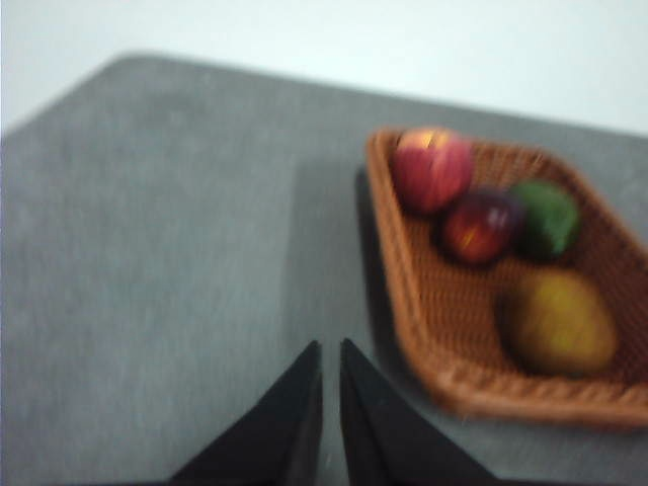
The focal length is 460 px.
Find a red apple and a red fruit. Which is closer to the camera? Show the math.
Red apple: at (432, 159), depth ≈ 36.6 cm
Red fruit: at (482, 225), depth ≈ 32.9 cm
Depths: 32.9 < 36.6
Closer to the camera: red fruit
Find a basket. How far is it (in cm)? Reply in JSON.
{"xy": [441, 299], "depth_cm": 32.5}
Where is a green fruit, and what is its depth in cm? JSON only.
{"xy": [552, 223], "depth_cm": 35.1}
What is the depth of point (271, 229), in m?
0.375
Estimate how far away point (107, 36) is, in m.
0.644
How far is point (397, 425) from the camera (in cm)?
8.0
